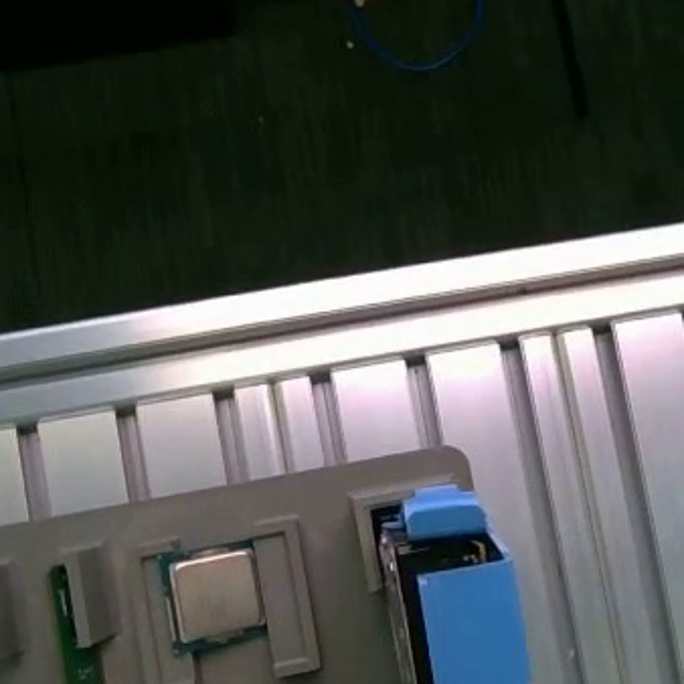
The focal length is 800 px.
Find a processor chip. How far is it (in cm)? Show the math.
Location: (215, 602)
Edge pixels: (206, 551), (221, 643)
Apparent span = √((221 − 206)² + (643 − 551)²) = 93 px
Physical span ≈ 3.5 cm
Depth = focal length × physical span ÷ apparent span = 800 × 3.5 ÷ 93 = 30.1 cm
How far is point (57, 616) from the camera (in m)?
0.28
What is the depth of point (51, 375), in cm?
32.7
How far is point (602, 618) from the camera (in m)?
0.33
